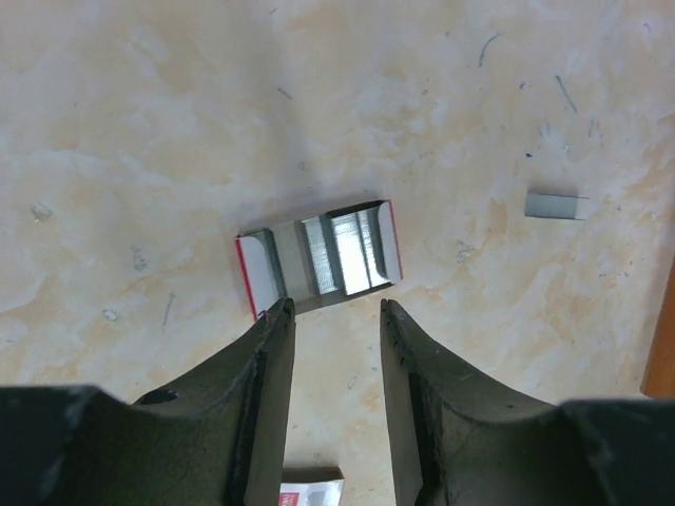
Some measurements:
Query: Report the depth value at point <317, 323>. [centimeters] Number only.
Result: 21.6
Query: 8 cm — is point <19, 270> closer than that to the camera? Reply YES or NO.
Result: NO
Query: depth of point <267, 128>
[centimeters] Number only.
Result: 19.2
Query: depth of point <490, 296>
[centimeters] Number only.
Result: 24.8
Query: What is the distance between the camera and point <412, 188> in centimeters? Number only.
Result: 22.0
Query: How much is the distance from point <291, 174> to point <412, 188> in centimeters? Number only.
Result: 6.0
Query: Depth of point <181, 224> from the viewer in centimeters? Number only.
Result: 18.7
